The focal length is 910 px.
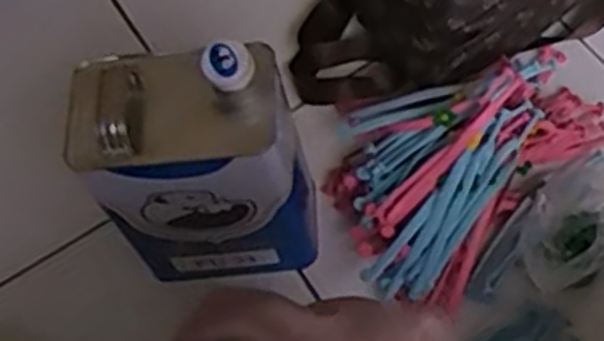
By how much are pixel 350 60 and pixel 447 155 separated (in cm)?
19.9

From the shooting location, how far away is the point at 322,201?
92.5 cm

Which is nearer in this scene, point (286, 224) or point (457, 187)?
point (457, 187)

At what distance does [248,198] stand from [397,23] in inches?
10.39

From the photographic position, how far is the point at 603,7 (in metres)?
0.97

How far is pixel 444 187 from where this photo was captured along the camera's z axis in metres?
0.84

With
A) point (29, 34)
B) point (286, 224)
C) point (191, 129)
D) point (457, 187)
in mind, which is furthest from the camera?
point (29, 34)

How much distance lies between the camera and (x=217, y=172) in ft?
2.37

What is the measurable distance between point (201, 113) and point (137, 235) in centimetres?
13.9

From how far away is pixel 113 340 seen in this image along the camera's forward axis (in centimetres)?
99.9

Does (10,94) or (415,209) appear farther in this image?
(10,94)

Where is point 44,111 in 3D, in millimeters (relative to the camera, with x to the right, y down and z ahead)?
(-309, -71, 1129)

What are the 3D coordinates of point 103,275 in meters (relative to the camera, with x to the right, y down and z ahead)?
(-0.202, 0.108, 0.963)

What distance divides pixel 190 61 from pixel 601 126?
0.43m

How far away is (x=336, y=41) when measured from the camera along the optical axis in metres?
0.99

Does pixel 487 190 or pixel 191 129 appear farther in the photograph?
pixel 487 190

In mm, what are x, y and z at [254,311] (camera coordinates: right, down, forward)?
(-22, 67, 439)

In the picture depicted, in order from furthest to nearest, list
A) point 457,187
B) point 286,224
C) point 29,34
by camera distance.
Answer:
1. point 29,34
2. point 286,224
3. point 457,187

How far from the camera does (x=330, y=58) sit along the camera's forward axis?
0.98 m

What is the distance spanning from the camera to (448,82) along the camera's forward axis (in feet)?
2.92

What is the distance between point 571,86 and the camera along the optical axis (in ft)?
3.06

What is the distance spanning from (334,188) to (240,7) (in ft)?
1.28

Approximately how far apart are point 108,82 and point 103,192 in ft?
0.28
